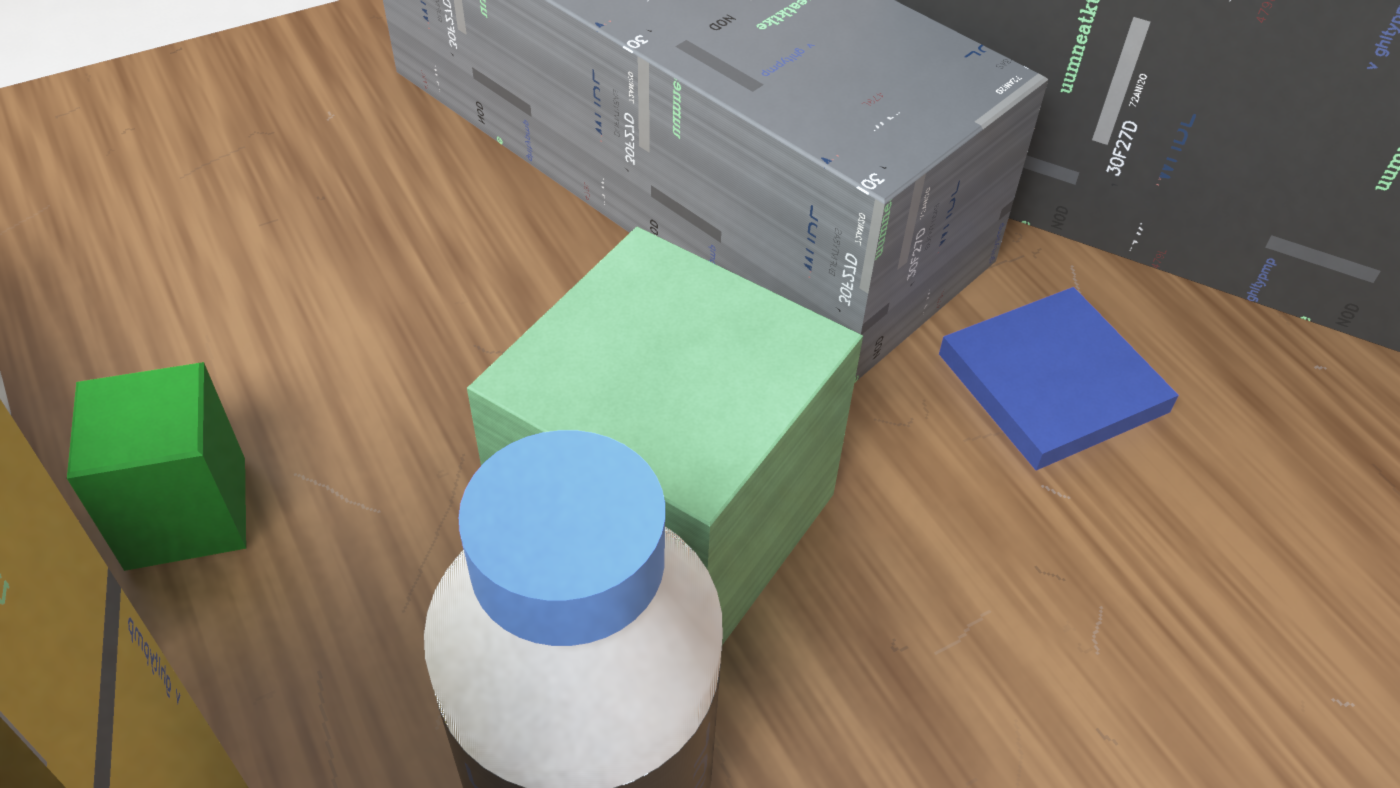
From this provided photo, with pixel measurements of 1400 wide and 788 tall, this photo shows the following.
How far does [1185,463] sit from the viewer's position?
325 mm

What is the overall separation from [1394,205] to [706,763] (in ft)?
0.773

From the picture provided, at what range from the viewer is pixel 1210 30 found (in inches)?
12.36

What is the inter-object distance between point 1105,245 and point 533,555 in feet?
0.841

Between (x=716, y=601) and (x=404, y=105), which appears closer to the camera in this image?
(x=716, y=601)

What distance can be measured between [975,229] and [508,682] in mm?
209

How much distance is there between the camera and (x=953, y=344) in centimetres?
34.0

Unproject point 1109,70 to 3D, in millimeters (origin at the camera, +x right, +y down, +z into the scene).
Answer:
(111, -88, 334)

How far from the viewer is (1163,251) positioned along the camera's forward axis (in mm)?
366

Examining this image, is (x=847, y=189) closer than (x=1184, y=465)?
Yes

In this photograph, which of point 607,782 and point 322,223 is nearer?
point 607,782

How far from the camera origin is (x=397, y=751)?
0.882 feet

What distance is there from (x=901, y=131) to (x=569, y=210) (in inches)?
4.70

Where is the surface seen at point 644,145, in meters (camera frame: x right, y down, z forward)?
(-0.015, -0.069, 0.344)

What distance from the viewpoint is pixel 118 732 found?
160 mm

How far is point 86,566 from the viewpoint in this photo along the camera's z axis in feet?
0.523

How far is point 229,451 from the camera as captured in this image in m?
0.300
